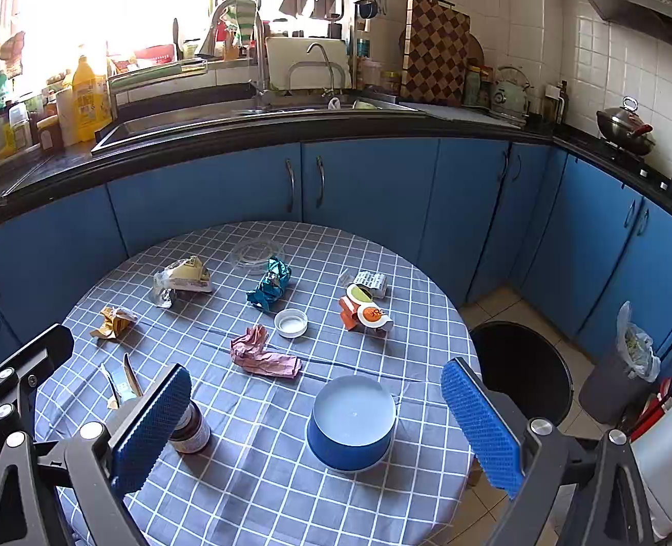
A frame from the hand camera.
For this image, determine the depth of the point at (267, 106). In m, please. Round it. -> 0.87
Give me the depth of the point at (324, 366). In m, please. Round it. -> 0.34
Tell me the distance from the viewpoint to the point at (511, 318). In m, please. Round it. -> 1.29
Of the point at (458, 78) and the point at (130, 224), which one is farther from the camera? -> point at (458, 78)
